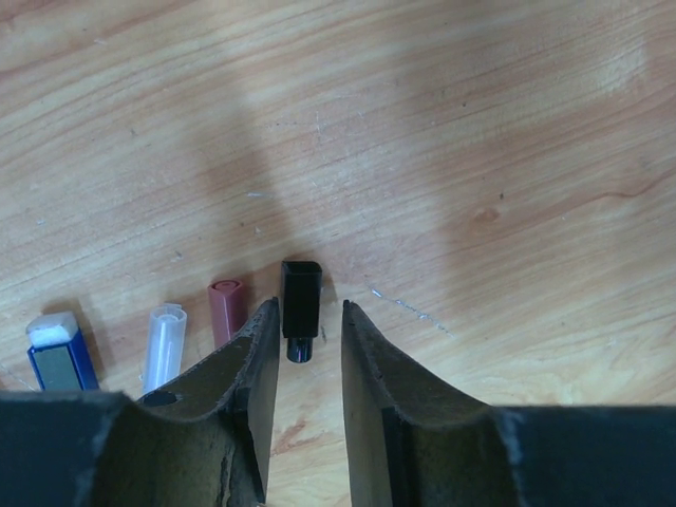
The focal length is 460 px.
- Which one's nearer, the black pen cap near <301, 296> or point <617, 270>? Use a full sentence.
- Of the black pen cap near <301, 296> and point <617, 270>, the lower depth value goes to the black pen cap near <301, 296>.
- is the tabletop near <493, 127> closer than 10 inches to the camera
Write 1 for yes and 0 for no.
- 1
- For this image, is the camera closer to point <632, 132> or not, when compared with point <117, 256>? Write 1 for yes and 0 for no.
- 0
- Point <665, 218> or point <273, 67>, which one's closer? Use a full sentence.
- Of the two, point <273, 67> and point <665, 218>, the one nearest the camera is point <273, 67>.
